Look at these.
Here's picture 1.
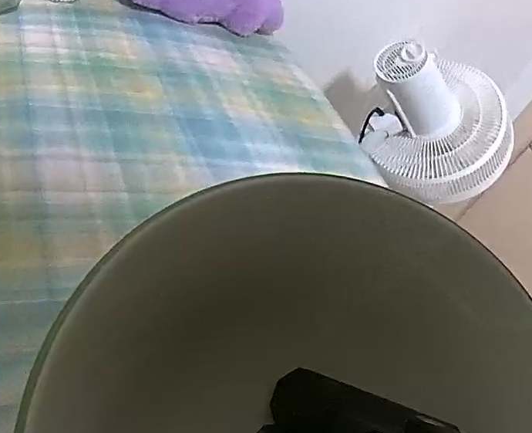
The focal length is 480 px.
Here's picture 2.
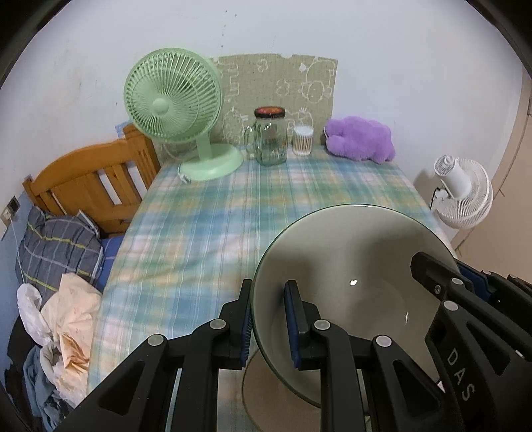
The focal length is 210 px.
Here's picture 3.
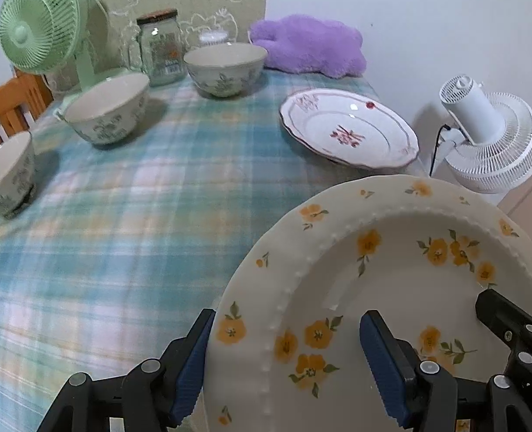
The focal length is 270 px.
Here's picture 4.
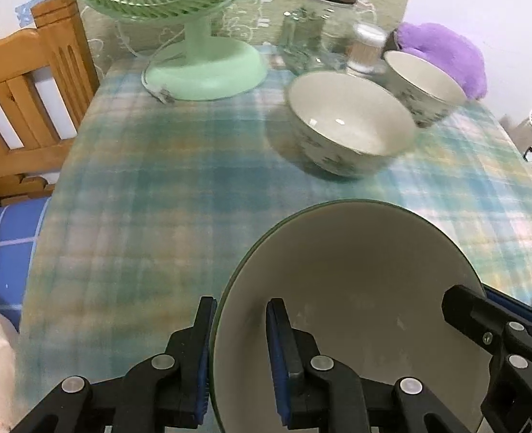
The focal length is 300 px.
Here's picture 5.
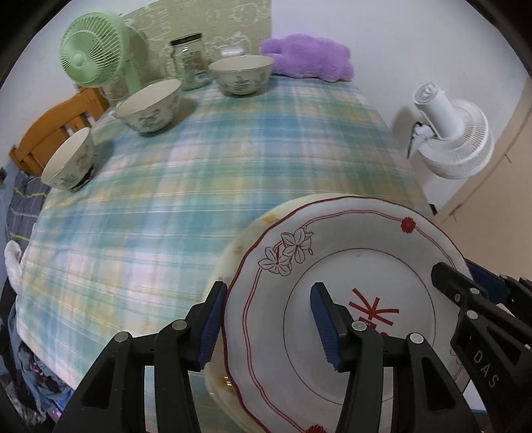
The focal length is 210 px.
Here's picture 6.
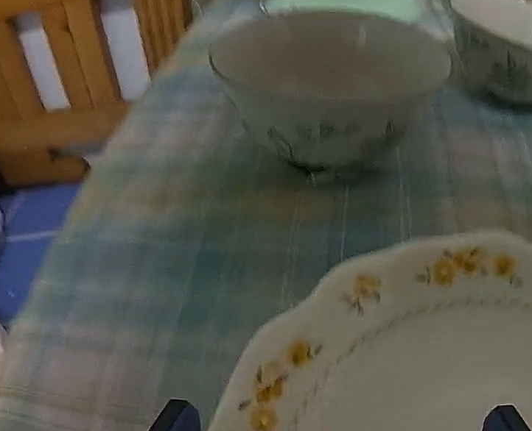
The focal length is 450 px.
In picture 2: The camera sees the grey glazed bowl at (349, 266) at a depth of 5.7 inches.
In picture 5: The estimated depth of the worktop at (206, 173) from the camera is 9.3 inches.
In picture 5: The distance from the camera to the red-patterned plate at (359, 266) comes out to 5.1 inches.
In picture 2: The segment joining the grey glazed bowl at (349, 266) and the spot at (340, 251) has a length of 0.6 inches.
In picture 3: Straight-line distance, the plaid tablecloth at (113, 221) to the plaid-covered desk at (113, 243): 1.1 inches.
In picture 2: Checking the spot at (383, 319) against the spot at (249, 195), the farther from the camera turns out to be the spot at (249, 195).
